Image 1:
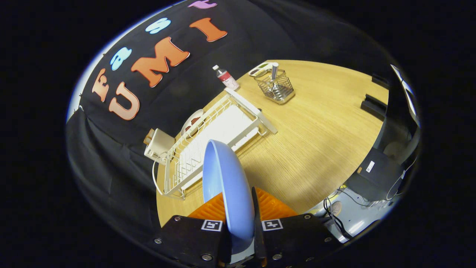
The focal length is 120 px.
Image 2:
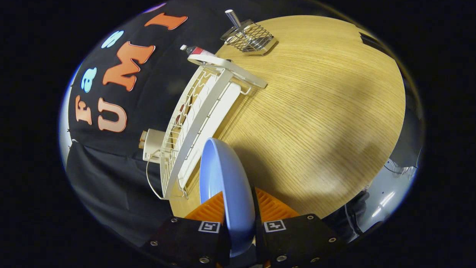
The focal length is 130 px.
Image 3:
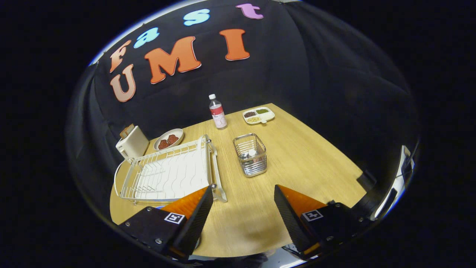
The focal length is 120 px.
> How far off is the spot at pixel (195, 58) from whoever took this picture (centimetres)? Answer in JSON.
{"estimate_cm": 51.2}
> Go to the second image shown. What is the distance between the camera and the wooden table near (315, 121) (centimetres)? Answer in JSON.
{"estimate_cm": 11.6}
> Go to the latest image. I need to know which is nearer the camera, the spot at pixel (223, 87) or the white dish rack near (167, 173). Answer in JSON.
{"estimate": "white dish rack near (167, 173)"}
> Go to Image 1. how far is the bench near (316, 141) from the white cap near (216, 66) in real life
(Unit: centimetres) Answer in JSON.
{"estimate_cm": 55.8}
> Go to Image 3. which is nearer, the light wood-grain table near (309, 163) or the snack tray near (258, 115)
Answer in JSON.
{"estimate": "light wood-grain table"}
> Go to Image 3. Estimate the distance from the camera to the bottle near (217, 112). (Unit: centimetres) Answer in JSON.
{"estimate_cm": 53.2}
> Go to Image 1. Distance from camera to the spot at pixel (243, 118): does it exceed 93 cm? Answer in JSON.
{"estimate": false}
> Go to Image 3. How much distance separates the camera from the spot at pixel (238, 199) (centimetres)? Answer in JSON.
{"estimate_cm": 26.2}
